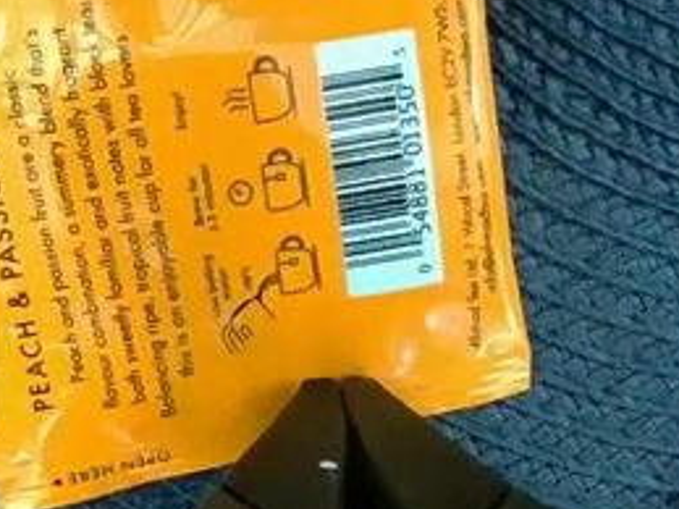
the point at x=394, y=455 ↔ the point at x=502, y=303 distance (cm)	4
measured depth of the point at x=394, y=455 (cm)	8
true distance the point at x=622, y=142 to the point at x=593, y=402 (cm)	4
